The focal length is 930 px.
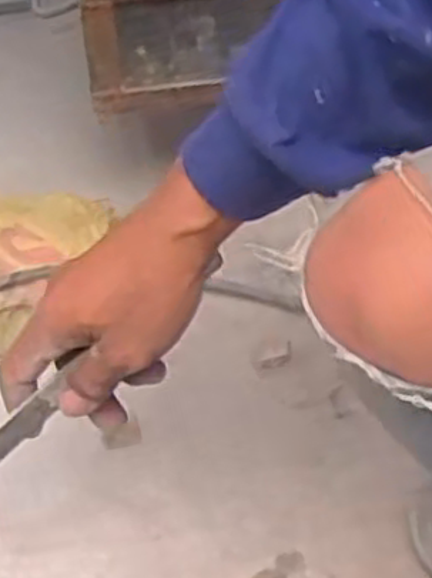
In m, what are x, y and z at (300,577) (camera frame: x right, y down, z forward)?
(0.063, 0.218, 0.710)

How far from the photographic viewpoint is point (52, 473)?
0.740 meters

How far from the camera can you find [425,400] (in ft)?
1.271

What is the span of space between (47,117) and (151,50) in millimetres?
260

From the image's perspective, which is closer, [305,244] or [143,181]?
[305,244]

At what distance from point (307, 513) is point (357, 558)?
52mm

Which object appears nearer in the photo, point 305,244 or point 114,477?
point 305,244

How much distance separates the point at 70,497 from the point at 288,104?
1.396 feet

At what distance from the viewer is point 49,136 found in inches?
36.95

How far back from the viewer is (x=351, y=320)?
0.398 m

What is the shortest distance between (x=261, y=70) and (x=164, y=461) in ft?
1.353

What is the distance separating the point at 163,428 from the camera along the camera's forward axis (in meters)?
0.776

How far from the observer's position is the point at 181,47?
73.1 centimetres

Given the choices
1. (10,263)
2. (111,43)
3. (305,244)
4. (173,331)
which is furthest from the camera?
(10,263)

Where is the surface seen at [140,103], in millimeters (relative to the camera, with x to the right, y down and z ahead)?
(-63, -154, 770)

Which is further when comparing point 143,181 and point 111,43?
point 143,181

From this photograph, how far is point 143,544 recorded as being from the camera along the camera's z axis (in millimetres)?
718

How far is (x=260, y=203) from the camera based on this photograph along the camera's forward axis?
0.463 m

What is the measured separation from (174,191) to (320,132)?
0.078 meters

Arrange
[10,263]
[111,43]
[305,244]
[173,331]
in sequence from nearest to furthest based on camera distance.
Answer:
1. [305,244]
2. [173,331]
3. [111,43]
4. [10,263]

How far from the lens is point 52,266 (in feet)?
2.676

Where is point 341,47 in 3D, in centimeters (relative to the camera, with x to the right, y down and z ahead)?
(5.5, -10.7, 41.9)

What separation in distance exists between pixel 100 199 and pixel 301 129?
0.446m
